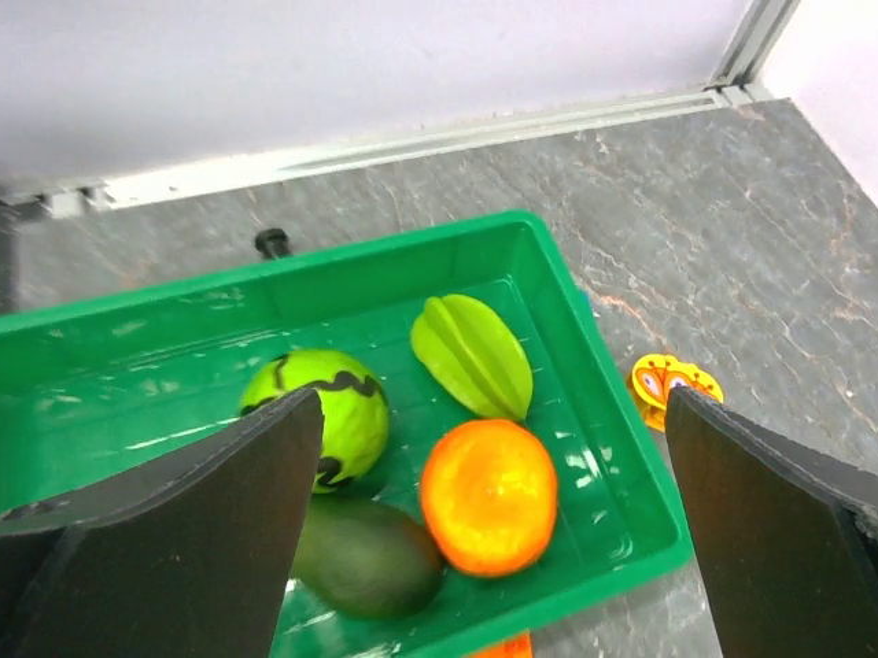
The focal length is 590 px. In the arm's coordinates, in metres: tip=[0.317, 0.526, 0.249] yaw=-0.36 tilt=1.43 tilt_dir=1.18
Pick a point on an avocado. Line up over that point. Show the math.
Avocado: pixel (366, 562)
Going straight down, the gripper lands at: (435, 546)
Offset right in the picture ≈ -0.034 m
Offset up in the picture ≈ -0.011 m
Picture right, in the arm's axes = (cos(yaw), sin(yaw)) = (cos(-0.36), sin(-0.36)) = (0.936, -0.352)
Picture up, in the arm's axes = (-sin(yaw), cos(yaw)) = (0.352, 0.936)
Move = offset right · picture right + offset up · picture up = -0.034 · (0.936, -0.352) + (-0.011) · (0.352, 0.936) = (-0.036, 0.002) m
New position = tip + move = (0.317, 0.526) + (-0.036, 0.002) = (0.281, 0.528) m
Length of the move = √((-0.036)² + 0.002²) = 0.036 m
Already lined up (within 0.02 m)? 0.036 ≥ 0.02, so no
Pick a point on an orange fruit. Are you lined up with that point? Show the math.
Orange fruit: pixel (487, 476)
Going straight down, the gripper lands at: (435, 546)
Offset right in the picture ≈ 0.025 m
Offset up in the picture ≈ 0.034 m
Picture right, in the arm's axes = (cos(yaw), sin(yaw)) = (cos(-0.36), sin(-0.36)) = (0.936, -0.352)
Picture up, in the arm's axes = (-sin(yaw), cos(yaw)) = (0.352, 0.936)
Move = offset right · picture right + offset up · picture up = 0.025 · (0.936, -0.352) + 0.034 · (0.352, 0.936) = (0.035, 0.023) m
New position = tip + move = (0.317, 0.526) + (0.035, 0.023) = (0.352, 0.549) m
Length of the move = √(0.035² + 0.023²) = 0.042 m
Lined up (within 0.02 m)? 0.042 ≥ 0.02, so no
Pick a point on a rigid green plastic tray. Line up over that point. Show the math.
Rigid green plastic tray: pixel (72, 390)
Going straight down, the gripper lands at: (435, 546)
Offset right in the picture ≈ -0.227 m
Offset up in the picture ≈ 0.093 m
Picture right, in the arm's axes = (cos(yaw), sin(yaw)) = (cos(-0.36), sin(-0.36)) = (0.936, -0.352)
Picture up, in the arm's axes = (-sin(yaw), cos(yaw)) = (0.352, 0.936)
Move = offset right · picture right + offset up · picture up = -0.227 · (0.936, -0.352) + 0.093 · (0.352, 0.936) = (-0.180, 0.167) m
New position = tip + move = (0.317, 0.526) + (-0.180, 0.167) = (0.137, 0.693) m
Length of the move = √((-0.180)² + 0.167²) = 0.246 m
Already lined up (within 0.02 m)? 0.246 ≥ 0.02, so no
